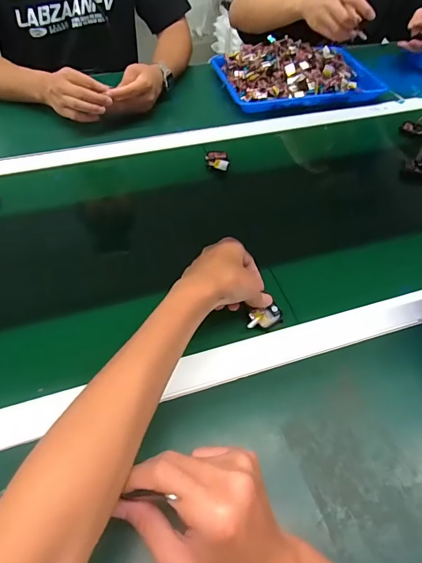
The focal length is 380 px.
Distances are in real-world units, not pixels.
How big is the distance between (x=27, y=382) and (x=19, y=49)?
0.736 metres

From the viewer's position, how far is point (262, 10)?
2.716ft

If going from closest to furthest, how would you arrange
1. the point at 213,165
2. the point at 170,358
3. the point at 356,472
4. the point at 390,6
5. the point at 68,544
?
the point at 68,544 < the point at 170,358 < the point at 356,472 < the point at 213,165 < the point at 390,6

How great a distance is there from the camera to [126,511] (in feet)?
0.890

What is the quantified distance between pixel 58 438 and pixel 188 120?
0.682m

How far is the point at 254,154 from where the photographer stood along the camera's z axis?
0.964 metres

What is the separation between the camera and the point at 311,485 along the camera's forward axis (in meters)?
0.344

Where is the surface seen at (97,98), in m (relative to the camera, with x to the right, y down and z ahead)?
(-0.193, -0.311, 0.644)

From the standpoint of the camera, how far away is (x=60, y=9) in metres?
0.790

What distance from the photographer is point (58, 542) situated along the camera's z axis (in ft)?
0.650

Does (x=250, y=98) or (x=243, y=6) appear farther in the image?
(x=243, y=6)

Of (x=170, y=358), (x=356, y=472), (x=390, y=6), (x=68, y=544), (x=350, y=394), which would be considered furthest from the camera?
(x=390, y=6)

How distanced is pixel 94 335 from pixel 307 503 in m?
0.363

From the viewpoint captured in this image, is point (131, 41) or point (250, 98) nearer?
point (250, 98)

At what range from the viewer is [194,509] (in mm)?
234

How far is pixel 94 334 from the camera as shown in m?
0.562

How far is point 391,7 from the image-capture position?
109.1cm

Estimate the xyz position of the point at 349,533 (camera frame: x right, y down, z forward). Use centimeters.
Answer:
(11.7, 21.3, 32.1)

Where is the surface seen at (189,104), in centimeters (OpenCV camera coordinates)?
(-4.4, -36.6, 78.3)

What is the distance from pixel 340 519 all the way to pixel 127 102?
2.237ft

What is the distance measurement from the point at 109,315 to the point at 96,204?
0.664 metres

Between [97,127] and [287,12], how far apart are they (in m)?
0.463

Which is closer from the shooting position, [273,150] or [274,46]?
[274,46]
